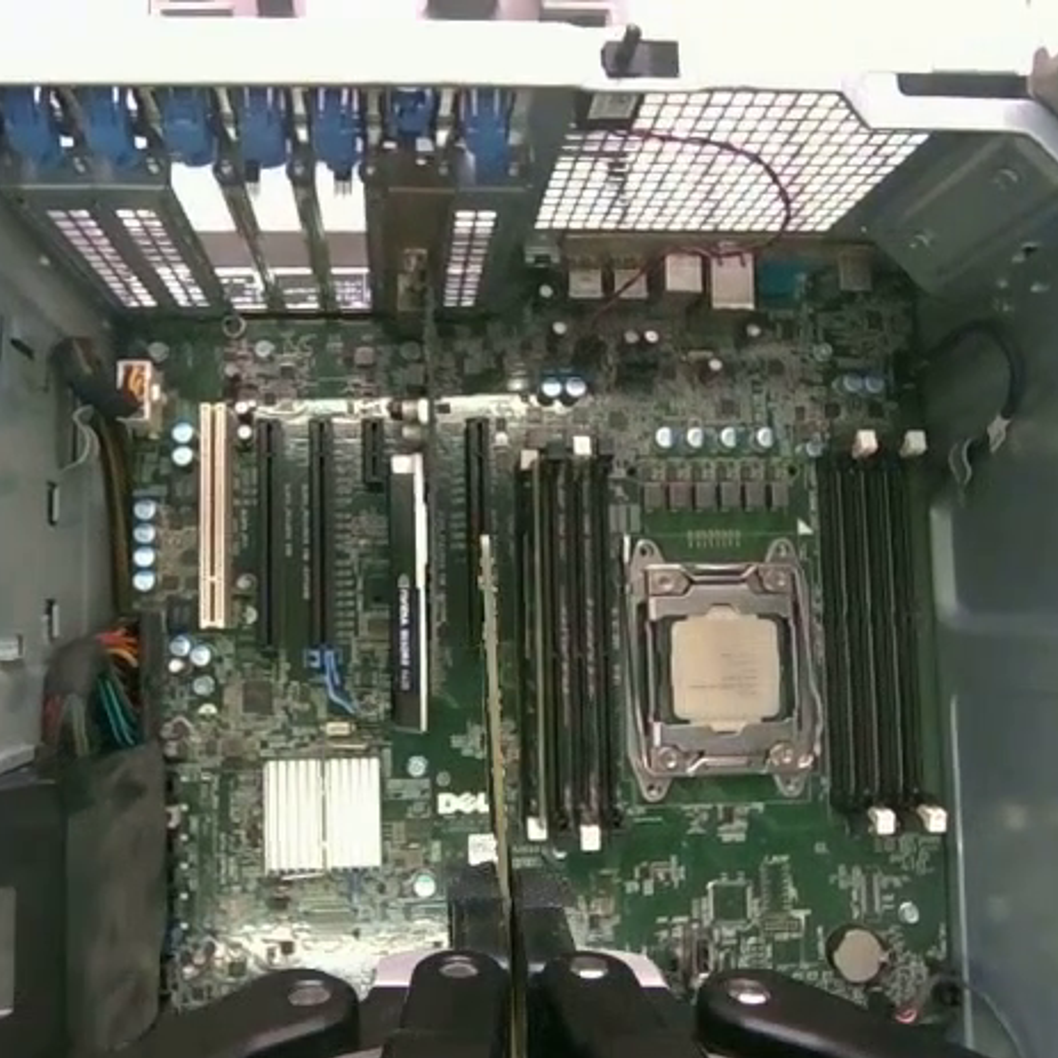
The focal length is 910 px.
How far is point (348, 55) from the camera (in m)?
0.215
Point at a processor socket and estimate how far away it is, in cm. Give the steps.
Location: (718, 634)
Edge pixels: (719, 565), (726, 773)
Size in pixels = √((726 - 719)² + (773 - 565)²) = 208 px
Physical size ≈ 8.2 cm
Distance from the camera = focal length × physical size / size in pixels = 910 × 8.2 / 208 = 35.9 cm
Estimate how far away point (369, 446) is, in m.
0.355
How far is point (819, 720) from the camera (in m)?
0.359
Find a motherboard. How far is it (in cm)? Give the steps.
Location: (540, 604)
Edge pixels: (145, 676), (928, 629)
Size in pixels = √((928 - 145)² + (676 - 629)²) = 784 px
Physical size ≈ 31.0 cm
Distance from the camera = focal length × physical size / size in pixels = 910 × 31.0 / 784 = 36.0 cm
